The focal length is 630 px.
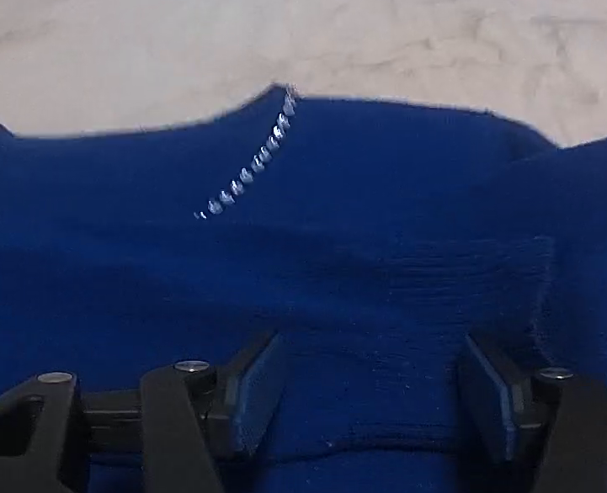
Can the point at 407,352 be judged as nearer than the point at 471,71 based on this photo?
Yes

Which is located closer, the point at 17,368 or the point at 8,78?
the point at 17,368

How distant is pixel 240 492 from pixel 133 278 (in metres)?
0.088

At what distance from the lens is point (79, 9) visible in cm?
48.9

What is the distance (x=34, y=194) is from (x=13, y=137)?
7.7 centimetres

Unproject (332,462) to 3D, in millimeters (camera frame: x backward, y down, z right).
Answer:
(-157, 56, 7)

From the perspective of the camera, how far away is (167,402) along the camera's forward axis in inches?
3.48

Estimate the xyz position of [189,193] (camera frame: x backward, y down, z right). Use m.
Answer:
(-0.258, -0.021, -0.048)

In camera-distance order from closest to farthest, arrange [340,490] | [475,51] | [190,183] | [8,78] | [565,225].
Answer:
1. [340,490]
2. [565,225]
3. [190,183]
4. [475,51]
5. [8,78]

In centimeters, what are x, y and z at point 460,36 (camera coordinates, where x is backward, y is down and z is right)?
(-31.7, -11.3, 8.3)

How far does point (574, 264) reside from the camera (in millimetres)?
168

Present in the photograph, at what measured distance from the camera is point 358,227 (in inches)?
8.40

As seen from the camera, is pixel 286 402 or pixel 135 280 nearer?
pixel 286 402

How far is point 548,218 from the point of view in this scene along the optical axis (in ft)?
0.598

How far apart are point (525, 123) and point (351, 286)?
0.387 ft

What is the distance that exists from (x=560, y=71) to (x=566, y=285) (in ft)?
0.501

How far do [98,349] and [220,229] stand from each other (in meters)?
0.063

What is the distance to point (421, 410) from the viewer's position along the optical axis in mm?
157

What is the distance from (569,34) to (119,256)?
24.8 cm

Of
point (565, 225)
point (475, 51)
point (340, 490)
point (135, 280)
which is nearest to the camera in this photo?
point (340, 490)

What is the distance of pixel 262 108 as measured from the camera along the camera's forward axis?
11.41 inches

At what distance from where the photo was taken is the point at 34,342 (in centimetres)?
20.6

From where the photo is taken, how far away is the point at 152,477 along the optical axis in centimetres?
7.0
